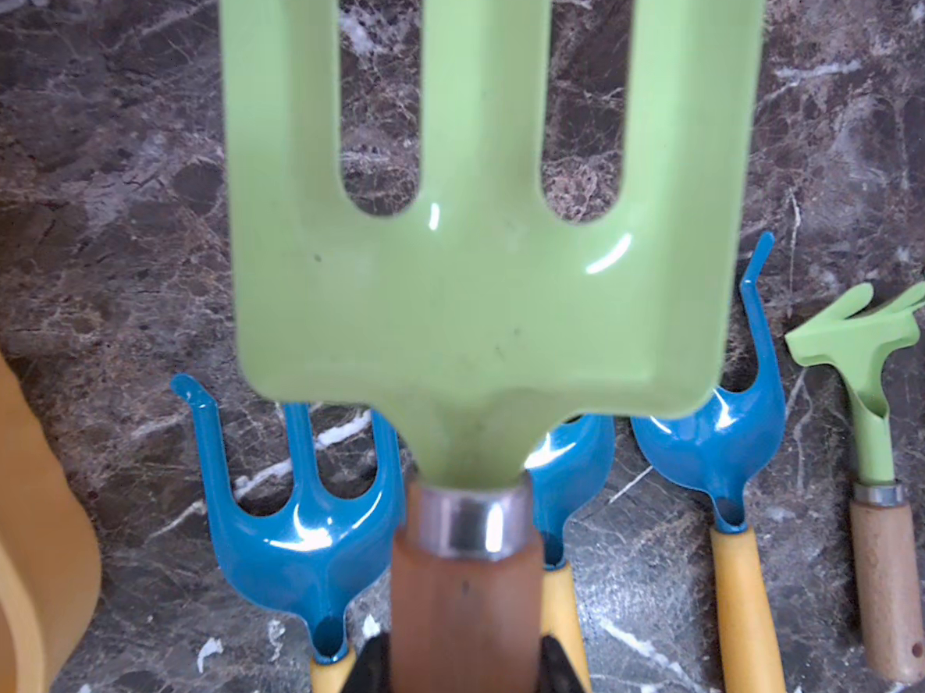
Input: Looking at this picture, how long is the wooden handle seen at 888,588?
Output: 7.7 cm
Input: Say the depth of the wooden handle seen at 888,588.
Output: 24.0 cm
